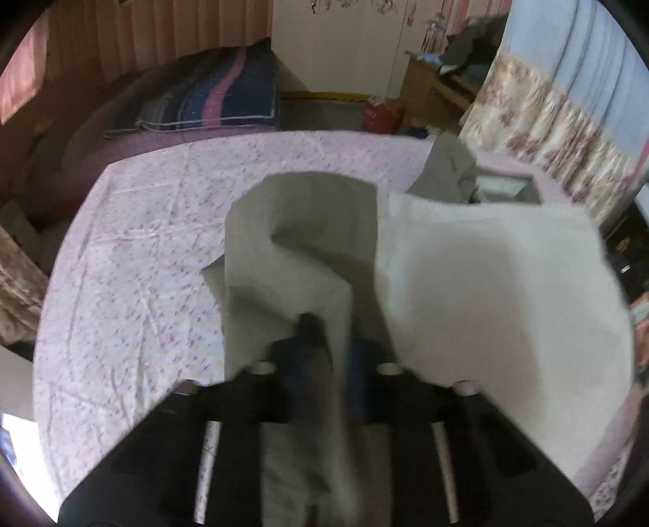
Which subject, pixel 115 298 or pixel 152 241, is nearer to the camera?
pixel 115 298

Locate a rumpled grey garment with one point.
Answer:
(448, 170)

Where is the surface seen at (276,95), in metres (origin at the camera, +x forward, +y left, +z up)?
(0.976, 0.230, 0.773)

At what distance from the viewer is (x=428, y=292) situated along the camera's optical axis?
6.51 inches

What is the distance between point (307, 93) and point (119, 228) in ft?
7.89

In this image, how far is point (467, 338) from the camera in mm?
158

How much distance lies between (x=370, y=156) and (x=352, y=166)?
0.04 meters

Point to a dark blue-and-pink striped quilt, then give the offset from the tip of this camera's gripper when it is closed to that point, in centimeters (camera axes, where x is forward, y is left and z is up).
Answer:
(227, 101), offset (75.2, 42.8, 73.2)

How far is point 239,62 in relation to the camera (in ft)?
4.31

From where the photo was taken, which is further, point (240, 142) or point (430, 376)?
point (240, 142)

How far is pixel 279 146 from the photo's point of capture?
31.9 cm

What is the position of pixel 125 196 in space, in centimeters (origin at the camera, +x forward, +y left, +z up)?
(24.9, 26.6, 8.5)

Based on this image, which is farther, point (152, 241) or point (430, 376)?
point (152, 241)

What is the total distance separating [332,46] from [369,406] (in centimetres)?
255.0

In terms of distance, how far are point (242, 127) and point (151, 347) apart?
103.1 centimetres

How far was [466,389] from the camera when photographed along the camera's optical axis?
6.3 cm

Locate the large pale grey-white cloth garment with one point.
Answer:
(487,292)

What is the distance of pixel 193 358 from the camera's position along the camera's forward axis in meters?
0.16

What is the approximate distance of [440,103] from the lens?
52.55 inches

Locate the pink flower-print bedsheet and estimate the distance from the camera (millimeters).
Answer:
(134,292), 183 millimeters

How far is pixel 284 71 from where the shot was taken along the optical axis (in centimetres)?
181.7
